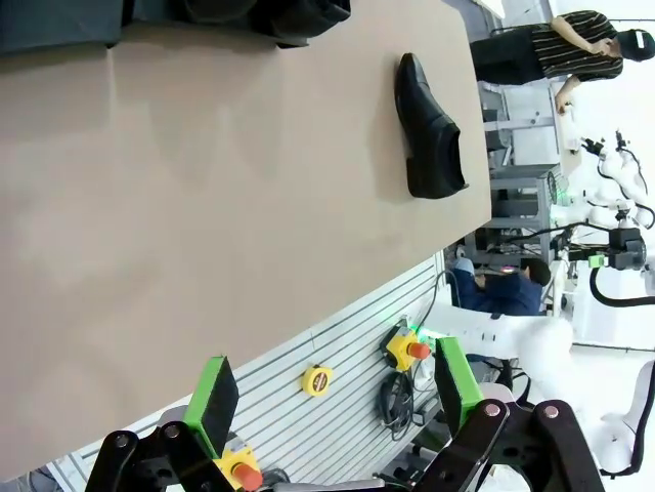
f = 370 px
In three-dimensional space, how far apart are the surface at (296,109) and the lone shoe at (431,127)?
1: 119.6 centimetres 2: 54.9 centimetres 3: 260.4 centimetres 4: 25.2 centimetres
4
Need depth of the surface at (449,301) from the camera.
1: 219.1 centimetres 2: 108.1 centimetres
2
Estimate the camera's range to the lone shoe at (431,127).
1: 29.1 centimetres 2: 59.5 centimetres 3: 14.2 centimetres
2
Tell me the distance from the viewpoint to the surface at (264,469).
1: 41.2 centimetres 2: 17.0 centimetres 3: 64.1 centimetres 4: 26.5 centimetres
3
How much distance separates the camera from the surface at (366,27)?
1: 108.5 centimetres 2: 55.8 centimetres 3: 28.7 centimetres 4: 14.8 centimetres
2
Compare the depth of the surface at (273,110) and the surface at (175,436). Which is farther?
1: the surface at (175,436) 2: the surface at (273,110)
2
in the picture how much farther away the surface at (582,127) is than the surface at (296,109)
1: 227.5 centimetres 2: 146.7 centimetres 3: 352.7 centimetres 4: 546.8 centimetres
1
